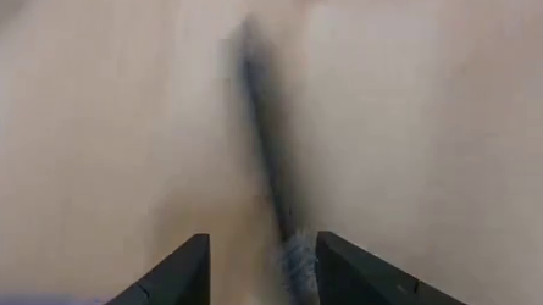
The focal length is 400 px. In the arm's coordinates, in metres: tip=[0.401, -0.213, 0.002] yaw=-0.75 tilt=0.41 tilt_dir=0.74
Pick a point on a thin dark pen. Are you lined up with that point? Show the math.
Thin dark pen: at (275, 178)
Spot straight below the gripper: (266, 249)
Offset right in the image: about 0.003 m
Offset up in the image: about 0.022 m
Image right, in the arm's axes = (cos(yaw), sin(yaw)) = (cos(-0.75), sin(-0.75)) = (0.732, -0.682)
Image up, in the arm's axes = (-sin(yaw), cos(yaw)) = (0.682, 0.732)
Move = offset right * image right + offset up * image up = 0.003 * (0.732, -0.682) + 0.022 * (0.682, 0.732) = (0.017, 0.014) m
New position = tip + move = (0.401, -0.213) + (0.017, 0.014) = (0.418, -0.199) m
Distance to move = sqrt(0.017^2 + 0.014^2) = 0.022 m
Lined up (within 0.02 m)? 0.022 >= 0.02, so no
